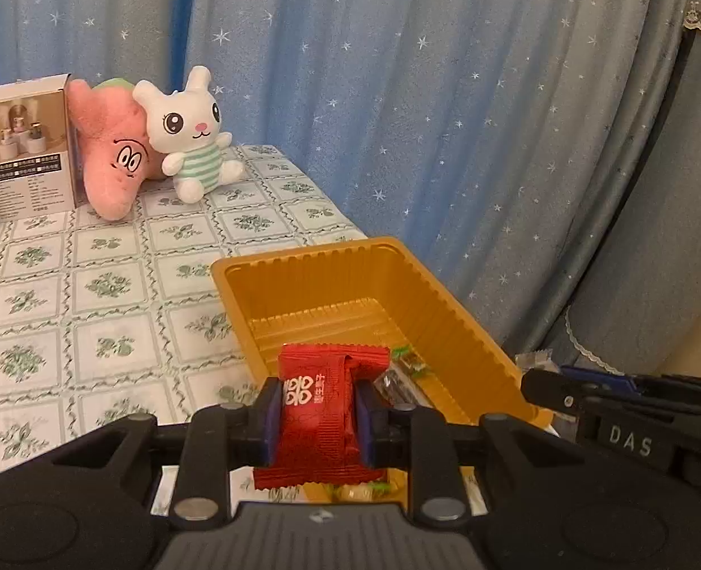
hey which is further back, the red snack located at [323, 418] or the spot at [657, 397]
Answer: the spot at [657, 397]
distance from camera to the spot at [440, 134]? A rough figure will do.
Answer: 920mm
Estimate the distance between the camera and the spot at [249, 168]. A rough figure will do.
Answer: 696mm
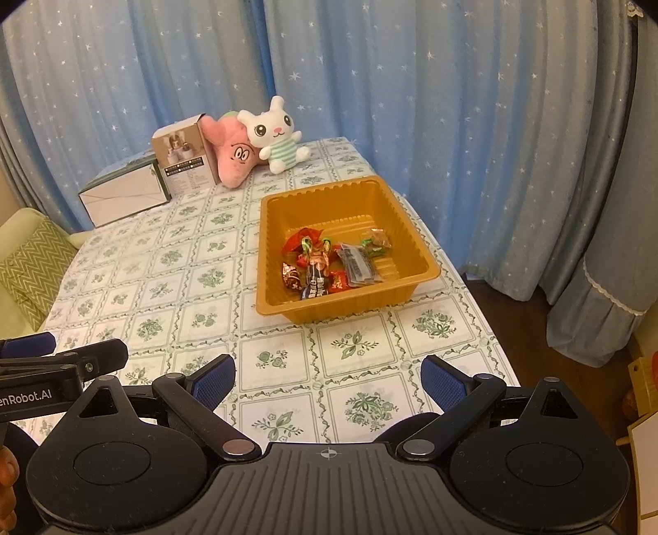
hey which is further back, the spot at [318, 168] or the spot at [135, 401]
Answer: the spot at [318, 168]
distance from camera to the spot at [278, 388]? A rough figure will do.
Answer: 333mm
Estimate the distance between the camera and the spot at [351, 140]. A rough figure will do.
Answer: 921mm
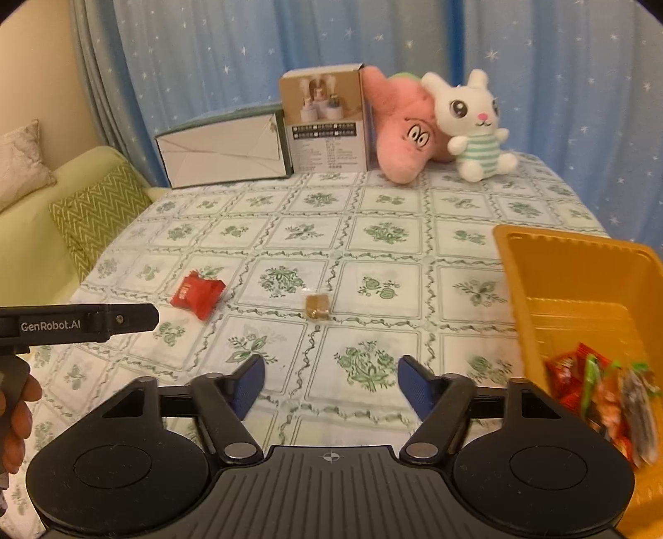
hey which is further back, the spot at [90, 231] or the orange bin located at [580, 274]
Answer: the spot at [90, 231]
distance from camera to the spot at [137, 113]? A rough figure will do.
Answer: 1003mm
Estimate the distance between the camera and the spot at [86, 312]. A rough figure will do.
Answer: 130mm
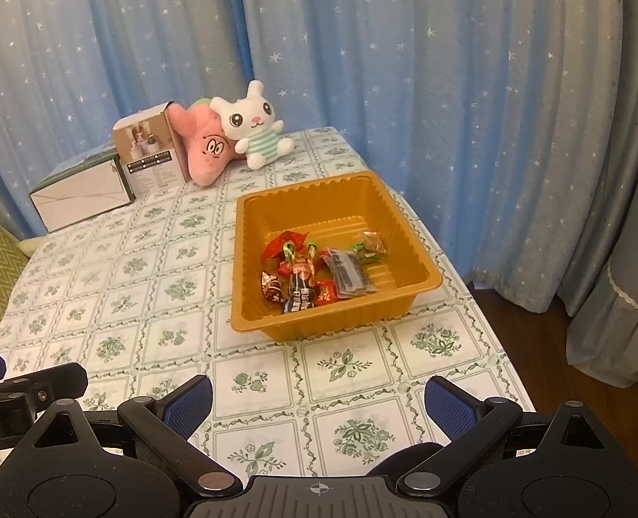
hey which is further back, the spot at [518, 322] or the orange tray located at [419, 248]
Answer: the spot at [518, 322]
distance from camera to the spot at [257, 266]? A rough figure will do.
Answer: 448mm
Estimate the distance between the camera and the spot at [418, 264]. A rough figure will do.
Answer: 371mm
